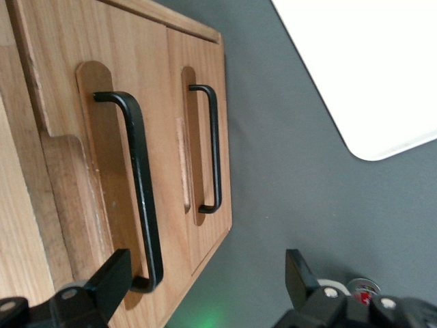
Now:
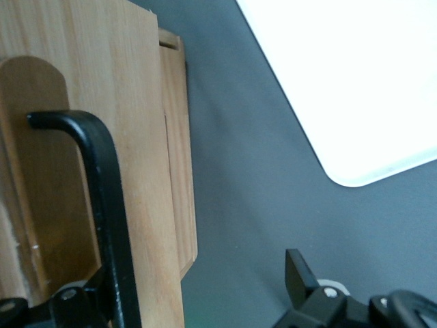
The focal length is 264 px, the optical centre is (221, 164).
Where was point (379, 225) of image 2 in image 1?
[396, 195]
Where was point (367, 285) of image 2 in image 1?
[384, 249]
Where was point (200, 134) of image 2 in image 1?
[236, 117]
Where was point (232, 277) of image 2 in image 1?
[262, 244]
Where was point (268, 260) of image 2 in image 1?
[295, 228]
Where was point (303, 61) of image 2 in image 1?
[329, 51]
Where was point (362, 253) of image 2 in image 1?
[380, 220]
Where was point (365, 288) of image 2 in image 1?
[383, 251]
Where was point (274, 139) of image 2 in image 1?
[302, 120]
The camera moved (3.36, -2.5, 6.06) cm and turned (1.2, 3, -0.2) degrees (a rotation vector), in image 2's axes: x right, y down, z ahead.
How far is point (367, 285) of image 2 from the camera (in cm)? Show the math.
Match in image 1: (384, 249)
Lens distortion: small
Without the rotation = (384, 249) rotated by (-1.2, -3, 0.2) degrees = (366, 253)
Disparity in y = 253 − 285 = -32 px
Pixels from centre = 253 − 164 = 89 px
Depth = (focal length × move down − pixels from centre × move ahead) / disparity = (264 × (-2.5) − 89 × 6.06) / (-32) = (-660 − 539.34) / (-32) = -1199.34 / (-32) = 37.5 cm
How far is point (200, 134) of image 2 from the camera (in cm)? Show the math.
Match in image 1: (236, 117)
Lens distortion: small
Without the rotation = (236, 117) rotated by (-1.2, -3, 0.2) degrees = (222, 123)
Disparity in x = 222 − 200 = 22 px
Pixels from centre = 222 − 221 = 1 px
Depth = (focal length × move right − pixels from centre × move ahead) / disparity = (264 × 3.36 − 1 × 6.06) / 22 = (887.04 − 6.06) / 22 = 880.98 / 22 = 40.0 cm
